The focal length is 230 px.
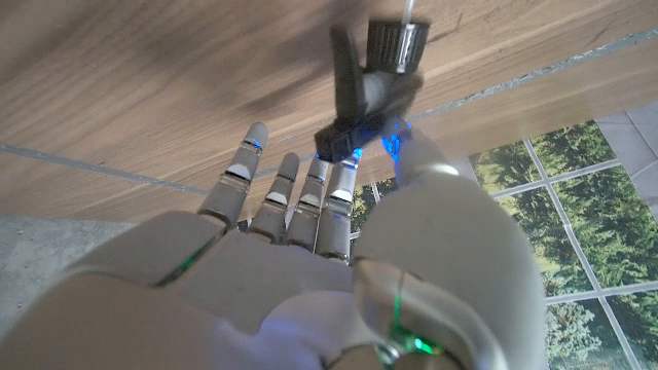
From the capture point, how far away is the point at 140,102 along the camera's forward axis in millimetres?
189

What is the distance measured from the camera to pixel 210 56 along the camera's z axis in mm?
162

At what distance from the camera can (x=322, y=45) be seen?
0.171 meters

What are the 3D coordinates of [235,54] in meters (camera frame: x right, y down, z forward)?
(-0.070, -0.092, 0.165)

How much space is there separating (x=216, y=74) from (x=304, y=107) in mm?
85

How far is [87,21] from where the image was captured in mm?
128

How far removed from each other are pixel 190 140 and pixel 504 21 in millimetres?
308

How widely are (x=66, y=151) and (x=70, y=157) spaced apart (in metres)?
0.014

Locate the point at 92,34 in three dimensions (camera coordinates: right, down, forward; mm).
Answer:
(-141, -86, 135)

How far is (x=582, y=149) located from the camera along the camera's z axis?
44.7 centimetres

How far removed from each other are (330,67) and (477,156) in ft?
1.455

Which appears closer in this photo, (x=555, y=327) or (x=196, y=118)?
(x=196, y=118)

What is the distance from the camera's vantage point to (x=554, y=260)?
43.0 centimetres

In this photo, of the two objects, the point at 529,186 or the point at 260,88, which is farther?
the point at 529,186

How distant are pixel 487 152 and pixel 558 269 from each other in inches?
9.40

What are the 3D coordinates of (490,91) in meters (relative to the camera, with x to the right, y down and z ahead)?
(0.190, -0.113, 0.277)

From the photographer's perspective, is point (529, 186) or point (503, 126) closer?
point (503, 126)

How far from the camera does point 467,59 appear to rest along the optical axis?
0.216 meters

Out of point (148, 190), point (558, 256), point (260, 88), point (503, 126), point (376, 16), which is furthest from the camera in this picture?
point (558, 256)

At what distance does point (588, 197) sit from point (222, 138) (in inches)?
24.75

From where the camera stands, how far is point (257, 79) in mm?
189

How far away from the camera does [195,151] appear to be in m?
0.272

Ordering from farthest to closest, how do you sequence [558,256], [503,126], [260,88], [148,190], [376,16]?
1. [558,256]
2. [503,126]
3. [148,190]
4. [260,88]
5. [376,16]
